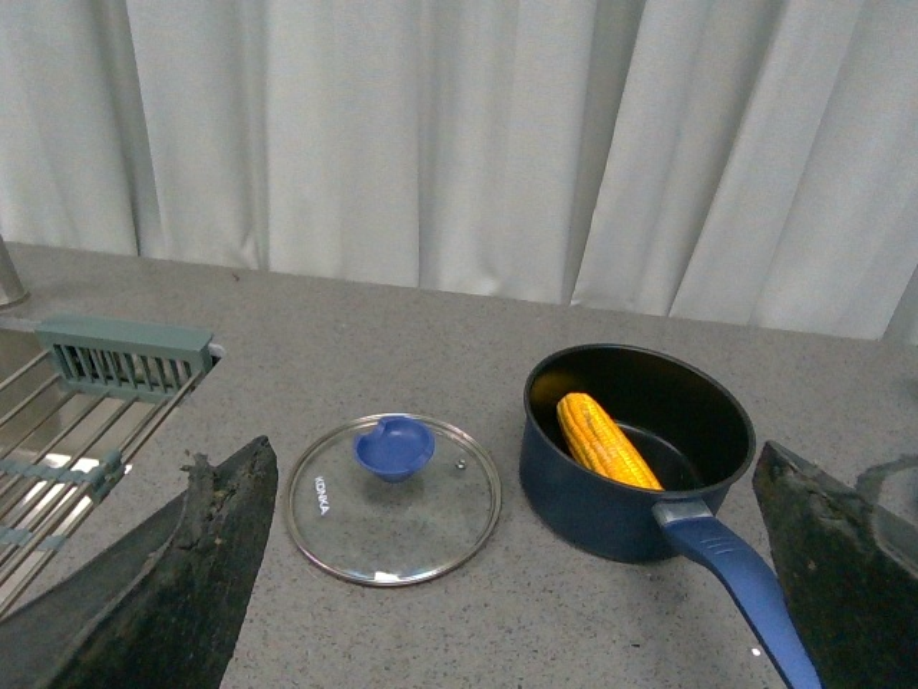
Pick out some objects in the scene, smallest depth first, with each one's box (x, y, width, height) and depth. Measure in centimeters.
1. glass pot lid: [285, 413, 216, 174]; 42.7 cm
2. yellow corn cob: [557, 392, 106, 99]; 43.8 cm
3. dark blue pot: [519, 344, 237, 219]; 47.9 cm
4. metal dish rack: [0, 317, 215, 300]; 61.3 cm

